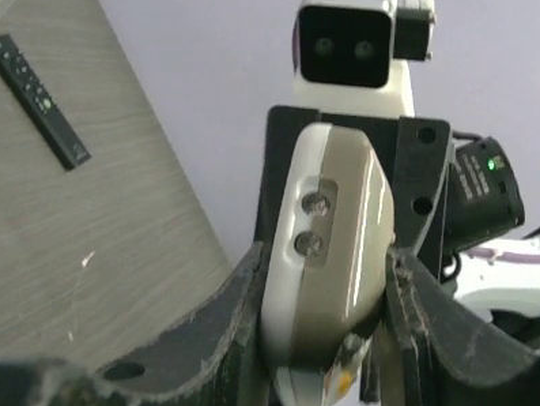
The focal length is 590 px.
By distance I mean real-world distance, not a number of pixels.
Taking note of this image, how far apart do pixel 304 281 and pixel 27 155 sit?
1.818ft

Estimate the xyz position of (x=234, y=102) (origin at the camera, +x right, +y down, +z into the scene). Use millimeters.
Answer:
(-49, -148, 878)

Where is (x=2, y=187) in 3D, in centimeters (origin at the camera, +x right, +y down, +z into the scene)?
(-23.8, -1.5, 56.0)

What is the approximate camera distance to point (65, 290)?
575 millimetres

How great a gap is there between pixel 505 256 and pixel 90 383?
0.469 m

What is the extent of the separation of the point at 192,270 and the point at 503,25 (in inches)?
20.85

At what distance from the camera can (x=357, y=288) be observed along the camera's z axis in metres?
0.110

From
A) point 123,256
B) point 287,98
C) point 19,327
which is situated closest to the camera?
point 19,327

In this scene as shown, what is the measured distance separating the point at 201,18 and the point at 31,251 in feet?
1.487

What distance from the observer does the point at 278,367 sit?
11.1 centimetres

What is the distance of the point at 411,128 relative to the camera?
0.778ft

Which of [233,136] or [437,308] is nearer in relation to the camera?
[437,308]

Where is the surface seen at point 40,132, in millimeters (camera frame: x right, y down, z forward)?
(-234, -73, 637)

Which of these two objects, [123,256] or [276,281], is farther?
[123,256]

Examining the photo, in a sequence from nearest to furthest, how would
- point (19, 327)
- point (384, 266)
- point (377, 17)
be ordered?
1. point (384, 266)
2. point (377, 17)
3. point (19, 327)

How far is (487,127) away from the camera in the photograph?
78.5 cm

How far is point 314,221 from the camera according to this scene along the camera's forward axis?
11.8cm

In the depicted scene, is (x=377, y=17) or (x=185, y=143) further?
(x=185, y=143)

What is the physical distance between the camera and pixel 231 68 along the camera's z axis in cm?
86.9

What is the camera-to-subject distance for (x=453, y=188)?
0.314 metres

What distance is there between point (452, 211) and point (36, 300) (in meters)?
0.385

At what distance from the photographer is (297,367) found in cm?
11.0

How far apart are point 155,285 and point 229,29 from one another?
0.387 m
